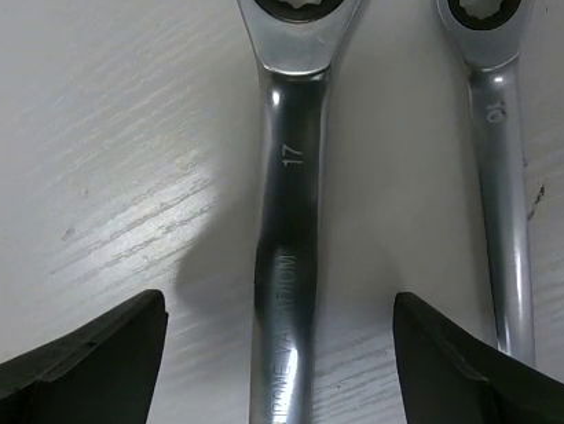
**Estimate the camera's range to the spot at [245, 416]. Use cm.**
16.5

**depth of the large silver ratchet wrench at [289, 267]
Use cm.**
14.4

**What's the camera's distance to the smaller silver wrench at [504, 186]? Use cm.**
13.1

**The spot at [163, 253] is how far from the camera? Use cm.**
15.5

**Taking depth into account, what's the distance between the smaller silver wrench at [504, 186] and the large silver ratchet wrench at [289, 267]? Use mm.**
58

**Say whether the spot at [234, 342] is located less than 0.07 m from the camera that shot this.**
No

